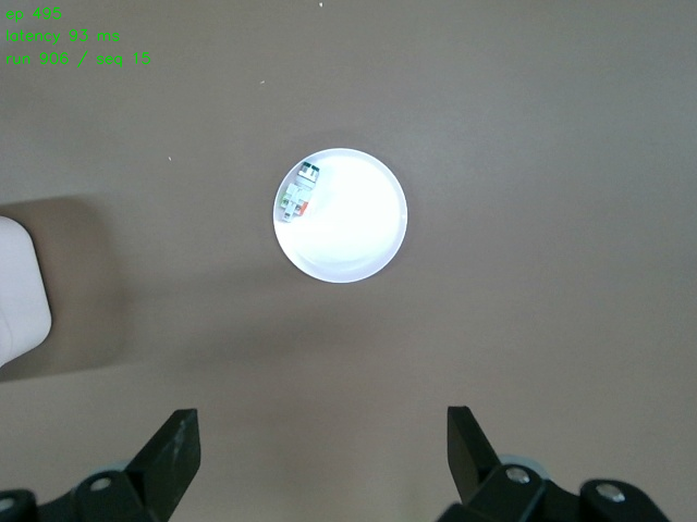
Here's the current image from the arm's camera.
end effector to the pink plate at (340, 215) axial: 44 centimeters
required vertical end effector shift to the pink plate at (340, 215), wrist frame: up: 8 centimeters
